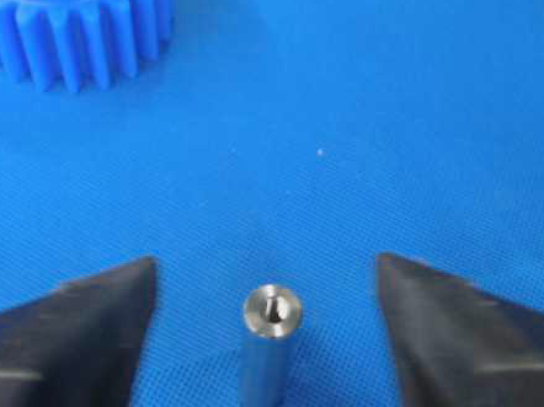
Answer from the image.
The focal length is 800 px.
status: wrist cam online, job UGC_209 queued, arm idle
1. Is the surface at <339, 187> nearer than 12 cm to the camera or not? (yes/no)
No.
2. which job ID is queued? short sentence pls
The queued job is UGC_209.
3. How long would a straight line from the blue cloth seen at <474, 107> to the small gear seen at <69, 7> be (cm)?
12.9 cm.
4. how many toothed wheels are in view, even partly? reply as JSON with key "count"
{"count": 1}
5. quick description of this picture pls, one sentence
A shiny round-ended metal shaft sits between two blurry dark gripper fingers over a blue surface, with part of a blue gear at the top left.
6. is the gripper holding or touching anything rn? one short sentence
No, the fingers are open with a gap on each side of the metal shaft.
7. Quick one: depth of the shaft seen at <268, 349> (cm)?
16.6 cm.
